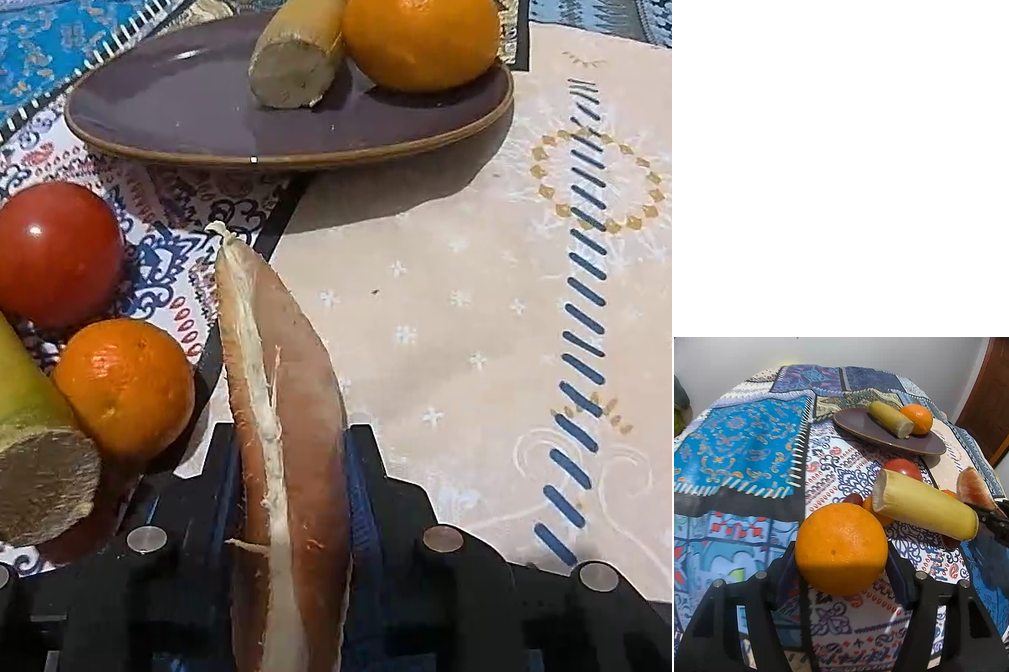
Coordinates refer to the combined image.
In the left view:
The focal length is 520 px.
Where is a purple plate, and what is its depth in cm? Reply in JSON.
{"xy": [176, 105], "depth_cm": 21.2}
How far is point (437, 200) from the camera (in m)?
0.17
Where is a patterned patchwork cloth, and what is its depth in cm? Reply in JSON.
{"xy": [595, 282], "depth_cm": 14.1}
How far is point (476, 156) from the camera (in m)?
0.17
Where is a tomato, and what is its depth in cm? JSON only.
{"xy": [55, 252], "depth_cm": 14.2}
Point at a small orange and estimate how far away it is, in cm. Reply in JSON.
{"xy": [125, 386], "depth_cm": 11.9}
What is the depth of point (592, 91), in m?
0.18
